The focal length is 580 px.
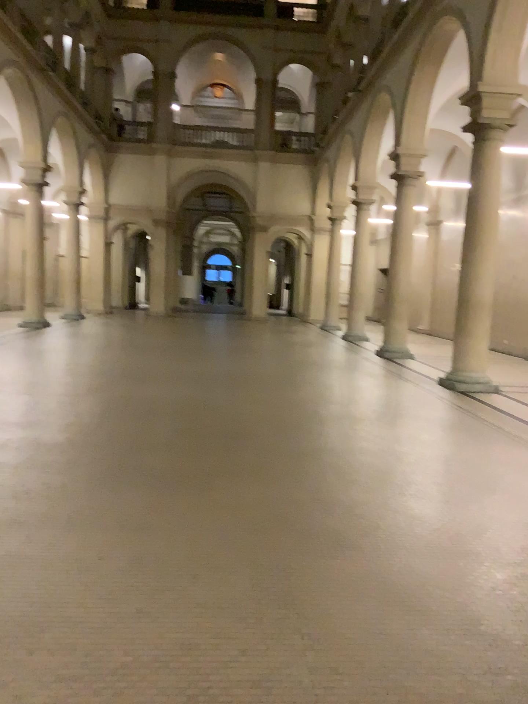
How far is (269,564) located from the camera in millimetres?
3148

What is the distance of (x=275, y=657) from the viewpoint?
238 centimetres

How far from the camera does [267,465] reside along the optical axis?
15.9 feet

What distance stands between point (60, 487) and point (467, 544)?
2.72m

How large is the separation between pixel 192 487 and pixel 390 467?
1.70 meters

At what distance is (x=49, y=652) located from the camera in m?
2.35

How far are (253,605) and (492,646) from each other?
1.06m

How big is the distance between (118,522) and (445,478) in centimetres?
259

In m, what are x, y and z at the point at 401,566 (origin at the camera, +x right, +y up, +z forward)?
(0.76, -1.21, 3.19)

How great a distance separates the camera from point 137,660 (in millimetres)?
2324

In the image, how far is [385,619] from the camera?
2.69 metres

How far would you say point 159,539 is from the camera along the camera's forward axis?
11.1ft

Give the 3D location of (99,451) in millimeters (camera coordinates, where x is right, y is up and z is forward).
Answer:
(-1370, -892, 4887)

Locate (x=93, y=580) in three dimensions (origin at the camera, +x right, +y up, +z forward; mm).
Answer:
(-840, -1170, 2898)

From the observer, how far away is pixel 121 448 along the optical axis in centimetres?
499

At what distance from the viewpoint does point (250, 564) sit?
10.3 ft
